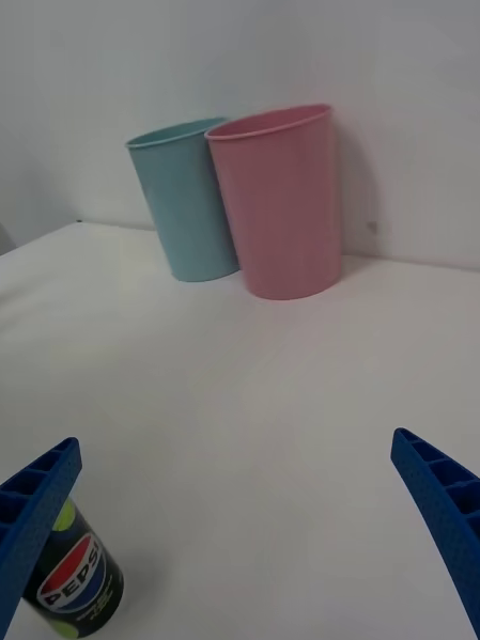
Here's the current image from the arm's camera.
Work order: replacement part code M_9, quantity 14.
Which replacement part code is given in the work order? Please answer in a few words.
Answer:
Part code M_9
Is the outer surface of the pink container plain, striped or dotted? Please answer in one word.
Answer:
Plain
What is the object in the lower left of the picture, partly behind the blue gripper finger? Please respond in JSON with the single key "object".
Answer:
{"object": "Pepsi can"}
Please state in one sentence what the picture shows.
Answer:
The picture shows a teal container and a pink container standing against a white wall on a white surface, with a Pepsi can in the foreground between two blue gripper fingers.
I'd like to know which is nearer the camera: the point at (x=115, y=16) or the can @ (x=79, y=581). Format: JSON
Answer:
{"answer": "can @ (x=79, y=581)"}
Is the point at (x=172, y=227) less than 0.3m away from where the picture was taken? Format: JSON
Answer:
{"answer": false}
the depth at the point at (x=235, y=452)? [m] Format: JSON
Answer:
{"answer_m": 0.376}
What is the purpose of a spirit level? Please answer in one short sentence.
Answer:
A spirit level shows whether a surface is horizontal or vertical.
